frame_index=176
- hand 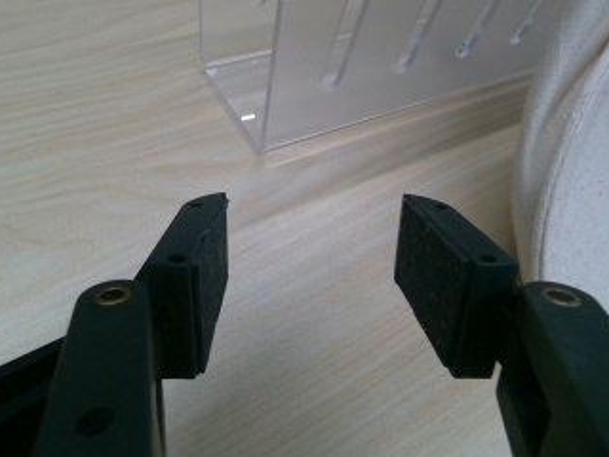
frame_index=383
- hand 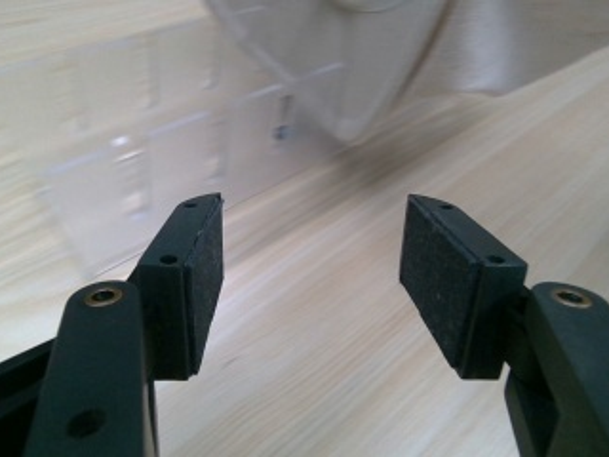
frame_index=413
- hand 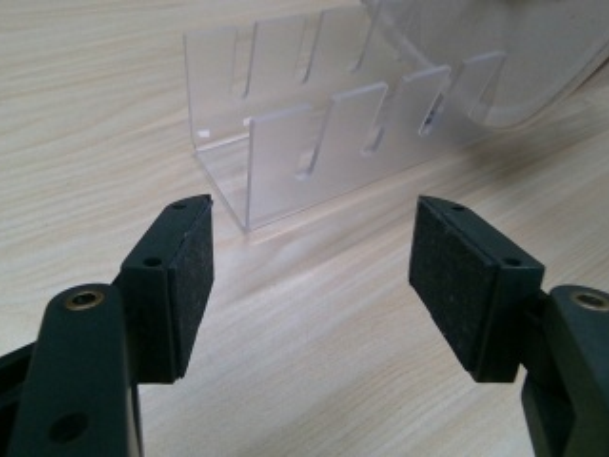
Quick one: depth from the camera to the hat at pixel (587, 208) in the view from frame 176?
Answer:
6.5 inches
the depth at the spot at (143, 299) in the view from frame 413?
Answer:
3.0 inches
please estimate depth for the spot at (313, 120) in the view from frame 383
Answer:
8.5 inches
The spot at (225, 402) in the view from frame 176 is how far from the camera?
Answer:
4.9 inches
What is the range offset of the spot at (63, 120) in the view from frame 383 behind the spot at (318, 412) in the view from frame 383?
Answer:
1.1 inches
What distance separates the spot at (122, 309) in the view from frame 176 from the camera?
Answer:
2.7 inches
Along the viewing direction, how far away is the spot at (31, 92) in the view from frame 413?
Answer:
9.8 inches
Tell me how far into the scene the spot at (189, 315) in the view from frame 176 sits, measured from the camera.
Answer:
3.1 inches
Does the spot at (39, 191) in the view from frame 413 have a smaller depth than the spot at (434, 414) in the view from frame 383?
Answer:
no
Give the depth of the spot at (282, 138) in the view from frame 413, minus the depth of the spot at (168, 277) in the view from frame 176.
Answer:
3.6 inches
